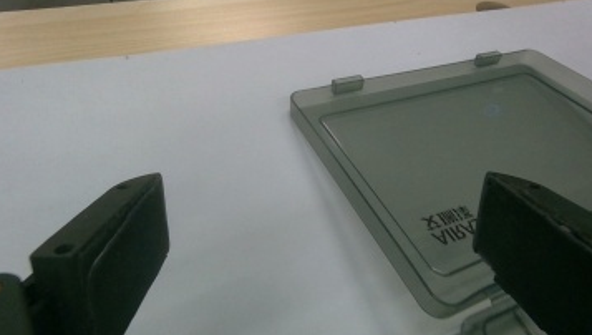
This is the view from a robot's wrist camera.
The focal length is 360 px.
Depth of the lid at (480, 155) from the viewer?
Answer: Somewhere near 21.4 centimeters.
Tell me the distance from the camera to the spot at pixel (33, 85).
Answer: Somewhere near 19.4 centimeters.
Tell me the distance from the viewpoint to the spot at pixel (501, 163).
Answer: 21.3 centimeters.
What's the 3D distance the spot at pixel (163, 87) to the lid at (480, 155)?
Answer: About 19.1 centimeters, straight-line.
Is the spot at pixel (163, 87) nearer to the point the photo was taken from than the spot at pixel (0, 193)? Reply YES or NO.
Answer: NO
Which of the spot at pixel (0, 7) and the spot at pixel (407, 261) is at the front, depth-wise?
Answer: Closer: the spot at pixel (407, 261)
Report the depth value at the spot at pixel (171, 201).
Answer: Close to 16.8 centimeters.
